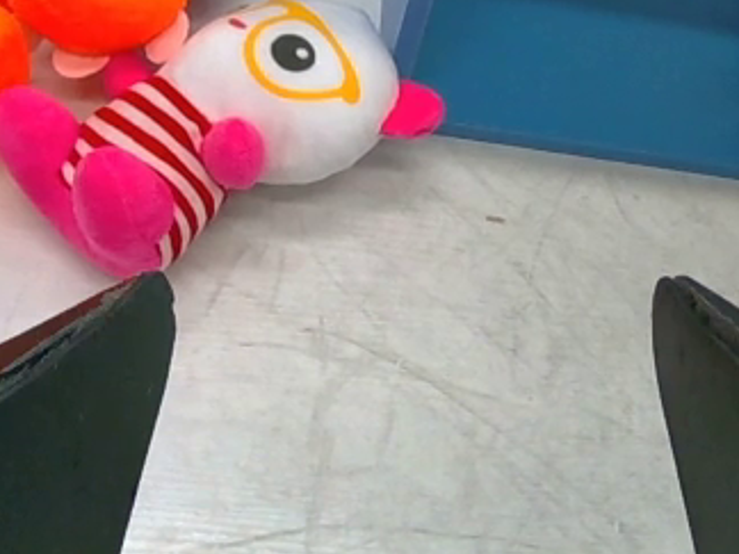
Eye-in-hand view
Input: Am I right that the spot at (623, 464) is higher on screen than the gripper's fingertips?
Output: no
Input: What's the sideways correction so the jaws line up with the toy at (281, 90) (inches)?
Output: left by 2.8
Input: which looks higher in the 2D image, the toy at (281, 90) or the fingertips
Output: the toy at (281, 90)
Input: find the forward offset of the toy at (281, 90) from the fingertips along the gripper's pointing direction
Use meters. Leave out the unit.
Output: 0.208
